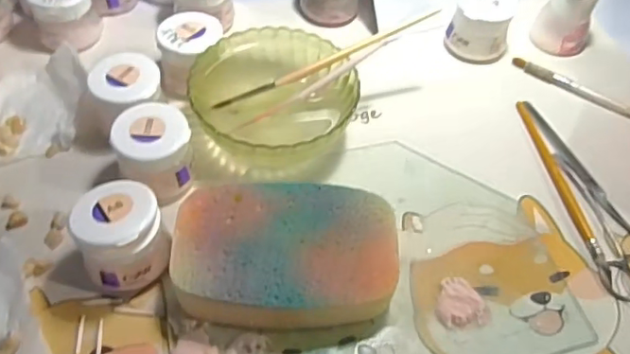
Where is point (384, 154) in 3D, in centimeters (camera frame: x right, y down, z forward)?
(5.4, -1.7, 43.5)

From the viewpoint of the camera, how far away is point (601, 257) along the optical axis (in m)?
0.388

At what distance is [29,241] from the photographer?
37.1 cm

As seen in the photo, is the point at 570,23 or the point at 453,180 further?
the point at 570,23

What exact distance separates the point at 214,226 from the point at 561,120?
310 millimetres

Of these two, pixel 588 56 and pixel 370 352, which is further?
pixel 588 56

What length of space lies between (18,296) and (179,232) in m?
0.109

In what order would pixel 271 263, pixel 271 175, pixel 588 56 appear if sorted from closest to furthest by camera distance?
pixel 271 263
pixel 271 175
pixel 588 56

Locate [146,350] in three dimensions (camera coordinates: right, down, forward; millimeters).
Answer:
(-101, 104, 334)

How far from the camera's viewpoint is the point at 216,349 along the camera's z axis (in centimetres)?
33.3

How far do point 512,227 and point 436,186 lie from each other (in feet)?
0.199

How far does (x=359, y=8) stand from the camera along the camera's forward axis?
536mm

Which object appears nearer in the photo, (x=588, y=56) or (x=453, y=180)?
(x=453, y=180)

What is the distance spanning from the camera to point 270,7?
57.9cm

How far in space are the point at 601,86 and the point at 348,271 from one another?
346 mm

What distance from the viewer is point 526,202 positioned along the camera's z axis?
0.416 metres

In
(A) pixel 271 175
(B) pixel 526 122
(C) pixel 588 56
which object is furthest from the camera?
(C) pixel 588 56

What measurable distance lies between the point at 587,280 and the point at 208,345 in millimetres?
253

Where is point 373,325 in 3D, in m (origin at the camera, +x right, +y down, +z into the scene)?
(0.036, 0.093, 0.351)

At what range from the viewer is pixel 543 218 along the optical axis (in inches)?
16.07

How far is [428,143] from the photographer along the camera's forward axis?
1.463 ft

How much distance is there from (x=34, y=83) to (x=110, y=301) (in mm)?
215

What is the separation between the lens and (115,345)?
336 millimetres
